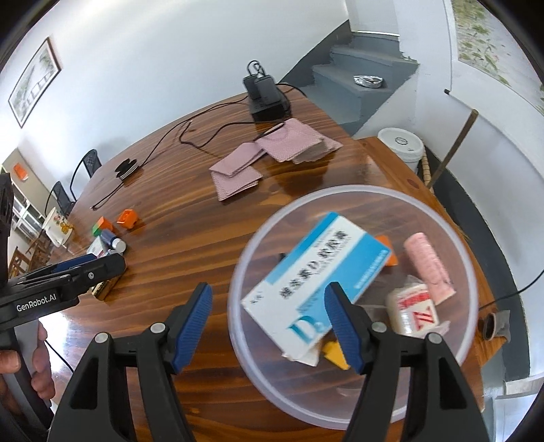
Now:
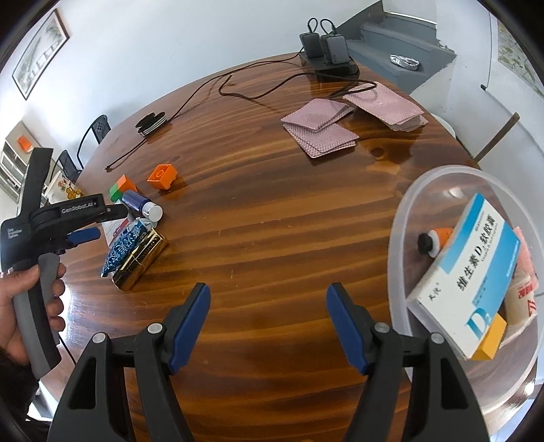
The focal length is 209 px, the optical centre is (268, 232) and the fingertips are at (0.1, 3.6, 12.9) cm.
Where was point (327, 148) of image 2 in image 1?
[233, 190]
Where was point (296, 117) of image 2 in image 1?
[220, 165]
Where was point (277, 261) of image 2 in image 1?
[183, 278]
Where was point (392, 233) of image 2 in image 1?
[243, 256]
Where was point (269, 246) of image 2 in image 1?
[180, 268]
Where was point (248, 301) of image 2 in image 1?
[162, 304]
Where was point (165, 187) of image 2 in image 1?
[129, 227]
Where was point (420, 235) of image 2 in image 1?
[279, 255]
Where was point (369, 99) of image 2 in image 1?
[279, 138]
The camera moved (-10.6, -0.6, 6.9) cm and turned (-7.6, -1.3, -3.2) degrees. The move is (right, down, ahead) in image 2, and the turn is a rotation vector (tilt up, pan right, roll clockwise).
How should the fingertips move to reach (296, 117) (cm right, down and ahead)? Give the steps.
Match in image 1: (220, 165)
Lens distortion: too large to triangulate
Depth by eye ≈ 26.4 cm
Right of the camera ≈ 4.0 cm
Down from the camera ≈ -16.5 cm
From the fingertips = (right, down, depth) − fingertips = (4.0, -16.5, 26.4) − (0.1, 3.6, 12.9) = (3.9, -20.1, 13.5) cm
Would closing now pinch that exact spot? no
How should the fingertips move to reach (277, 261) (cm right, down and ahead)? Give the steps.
Match in image 1: (183, 278)
Lens distortion: too large to triangulate
Depth by eye ≈ 17.4 cm
Right of the camera = (x − centre x) × depth ÷ focal length = (277 − 268) × 17.4 ÷ 209 = 0.7 cm
Down from the camera = (y − centre y) × depth ÷ focal length = (261 − 232) × 17.4 ÷ 209 = 2.4 cm
From the fingertips = (right, down, depth) − fingertips = (0.7, 2.4, 17.4) − (0.1, 3.6, 12.9) = (0.6, -1.2, 4.5) cm
Would closing now pinch that exact spot? no
